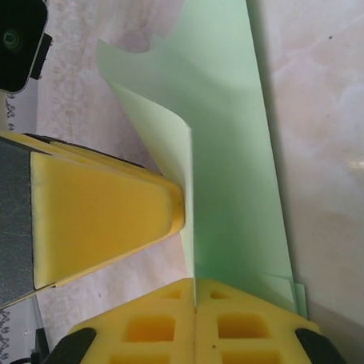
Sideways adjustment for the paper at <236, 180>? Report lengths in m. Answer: 0.01 m to the right.
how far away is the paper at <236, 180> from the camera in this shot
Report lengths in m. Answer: ~0.09 m.
